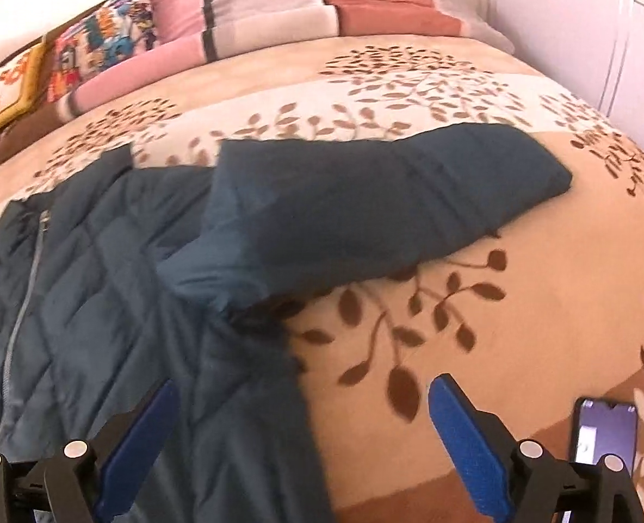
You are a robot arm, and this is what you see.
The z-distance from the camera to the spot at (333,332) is 9.0 inches.
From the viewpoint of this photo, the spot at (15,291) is 10.3 inches away.
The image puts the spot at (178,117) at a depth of 19.2 inches.
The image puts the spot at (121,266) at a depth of 10.0 inches.
